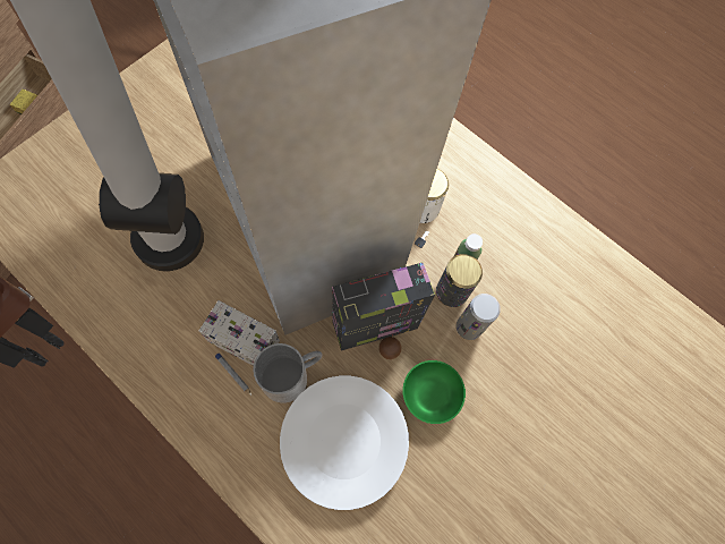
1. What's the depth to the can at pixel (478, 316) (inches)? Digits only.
38.9
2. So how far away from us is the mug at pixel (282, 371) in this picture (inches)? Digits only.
42.1
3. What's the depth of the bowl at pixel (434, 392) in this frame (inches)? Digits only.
42.1
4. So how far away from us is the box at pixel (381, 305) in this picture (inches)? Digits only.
35.8
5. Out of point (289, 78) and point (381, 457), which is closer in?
point (289, 78)
